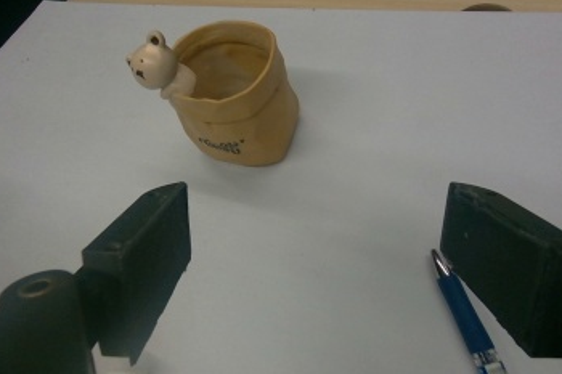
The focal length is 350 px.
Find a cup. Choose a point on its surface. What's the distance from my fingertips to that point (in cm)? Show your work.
Where the fingertips would meet: at (311, 207), depth ≈ 11.2 cm
Cup: at (236, 96), depth ≈ 19.2 cm
Forward = object depth - fingertip depth = 19.2 - 11.2 = 8.0 cm
Right of the fingertips ≈ -3.4 cm
Down from the fingertips ≈ -5.5 cm
Distance = sqrt(forward^2 + right^2 + down^2) = sqrt(8.0^2 + (-3.4)^2 + (-5.5)^2) = 10.3 cm
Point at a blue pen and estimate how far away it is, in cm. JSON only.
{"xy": [463, 315], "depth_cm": 17.5}
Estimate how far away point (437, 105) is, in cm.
24.4
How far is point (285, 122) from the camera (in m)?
0.23
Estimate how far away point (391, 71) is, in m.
0.27
